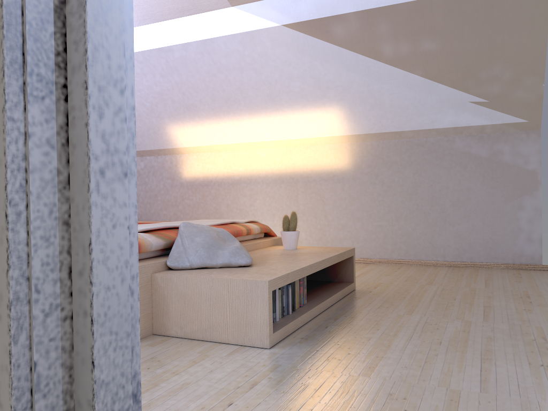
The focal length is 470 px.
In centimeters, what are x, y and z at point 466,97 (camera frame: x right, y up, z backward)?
(169, 95, -417)

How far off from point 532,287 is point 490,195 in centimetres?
117

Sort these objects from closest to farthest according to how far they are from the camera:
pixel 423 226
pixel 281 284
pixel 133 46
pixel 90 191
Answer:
pixel 90 191
pixel 133 46
pixel 281 284
pixel 423 226

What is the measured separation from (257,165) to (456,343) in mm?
3513

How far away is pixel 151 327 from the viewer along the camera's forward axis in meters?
2.36

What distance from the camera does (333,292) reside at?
3.06 metres

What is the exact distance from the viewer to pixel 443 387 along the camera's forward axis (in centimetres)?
165

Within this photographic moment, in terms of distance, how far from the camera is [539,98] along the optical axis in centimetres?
398

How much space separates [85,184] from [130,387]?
29 centimetres

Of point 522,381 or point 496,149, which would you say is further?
point 496,149

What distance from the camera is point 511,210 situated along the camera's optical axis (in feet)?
14.1

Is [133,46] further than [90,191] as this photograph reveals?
Yes

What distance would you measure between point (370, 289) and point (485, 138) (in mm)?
1962

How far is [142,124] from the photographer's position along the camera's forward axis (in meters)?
5.59

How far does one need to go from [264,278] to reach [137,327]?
4.85 ft

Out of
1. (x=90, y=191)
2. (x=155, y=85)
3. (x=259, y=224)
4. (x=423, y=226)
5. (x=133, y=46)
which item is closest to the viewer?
(x=90, y=191)

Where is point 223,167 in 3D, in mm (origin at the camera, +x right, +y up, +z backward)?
(-582, 445, -5518)

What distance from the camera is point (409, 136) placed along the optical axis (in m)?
4.63

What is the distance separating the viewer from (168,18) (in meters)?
4.46

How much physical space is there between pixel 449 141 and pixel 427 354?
2952 mm

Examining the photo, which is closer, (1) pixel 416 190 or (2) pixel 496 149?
(2) pixel 496 149

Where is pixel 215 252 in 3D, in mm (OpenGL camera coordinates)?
(-313, -252, -2555)

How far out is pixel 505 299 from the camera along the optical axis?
3028mm
